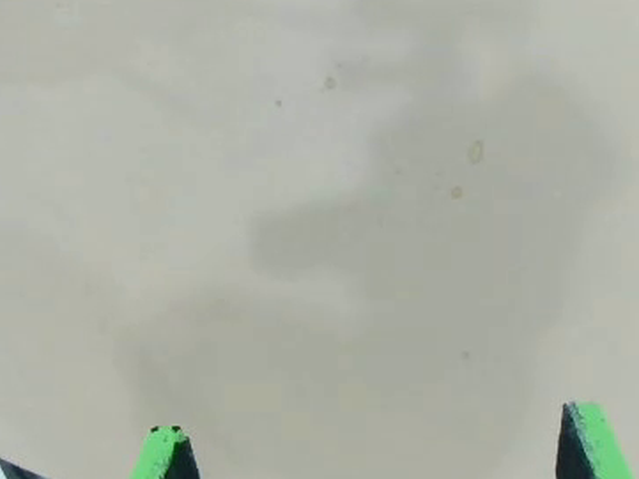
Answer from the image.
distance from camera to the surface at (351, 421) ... 355 mm
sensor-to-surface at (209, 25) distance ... 300 mm
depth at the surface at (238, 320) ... 342 mm
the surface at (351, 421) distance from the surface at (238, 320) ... 87 mm
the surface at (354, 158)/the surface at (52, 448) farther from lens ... the surface at (52, 448)
